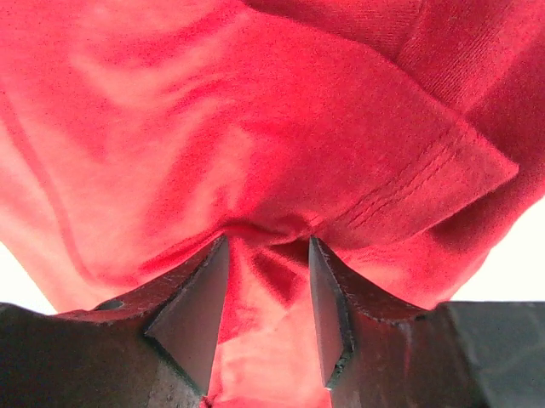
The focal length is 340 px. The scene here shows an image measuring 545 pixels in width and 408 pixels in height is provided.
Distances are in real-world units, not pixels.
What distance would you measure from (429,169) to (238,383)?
0.243 meters

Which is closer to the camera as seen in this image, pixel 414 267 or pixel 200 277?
pixel 200 277

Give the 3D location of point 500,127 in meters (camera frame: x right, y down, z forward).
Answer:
(0.068, -0.023, 0.101)

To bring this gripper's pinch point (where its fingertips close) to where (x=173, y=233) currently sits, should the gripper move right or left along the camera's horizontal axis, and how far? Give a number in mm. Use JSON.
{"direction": "left", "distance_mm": 44}

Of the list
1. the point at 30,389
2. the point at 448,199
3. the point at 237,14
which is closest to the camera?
the point at 30,389

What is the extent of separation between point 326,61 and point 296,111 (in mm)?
19

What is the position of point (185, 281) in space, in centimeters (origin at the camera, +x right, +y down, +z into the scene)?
(-2.6, 2.2, 9.3)

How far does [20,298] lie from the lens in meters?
0.276

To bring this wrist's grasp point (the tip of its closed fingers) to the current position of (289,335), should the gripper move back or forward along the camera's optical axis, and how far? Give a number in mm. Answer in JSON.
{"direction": "forward", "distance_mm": 58}

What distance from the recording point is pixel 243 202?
139mm

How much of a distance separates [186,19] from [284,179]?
0.062m

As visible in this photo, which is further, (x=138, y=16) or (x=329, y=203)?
(x=329, y=203)

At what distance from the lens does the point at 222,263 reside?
135 mm

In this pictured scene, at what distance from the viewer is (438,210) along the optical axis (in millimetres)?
118

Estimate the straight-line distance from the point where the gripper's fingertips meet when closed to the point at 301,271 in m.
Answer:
0.022

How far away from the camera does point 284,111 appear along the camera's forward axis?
0.110m

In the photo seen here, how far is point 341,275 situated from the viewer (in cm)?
9.7

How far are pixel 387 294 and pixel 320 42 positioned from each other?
70 millimetres

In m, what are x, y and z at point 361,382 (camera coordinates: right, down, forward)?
(0.015, 0.034, 0.063)

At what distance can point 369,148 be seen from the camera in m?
0.113

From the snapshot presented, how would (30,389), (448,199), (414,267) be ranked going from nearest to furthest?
(30,389) < (448,199) < (414,267)

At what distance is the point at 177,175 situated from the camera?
0.133 metres

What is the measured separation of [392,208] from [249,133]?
0.191 feet

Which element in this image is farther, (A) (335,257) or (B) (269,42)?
(A) (335,257)

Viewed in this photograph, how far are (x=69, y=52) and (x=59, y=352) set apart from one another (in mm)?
101

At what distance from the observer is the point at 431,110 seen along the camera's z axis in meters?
0.100

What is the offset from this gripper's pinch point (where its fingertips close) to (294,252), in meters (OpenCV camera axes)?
(0.012, 0.004, 0.000)
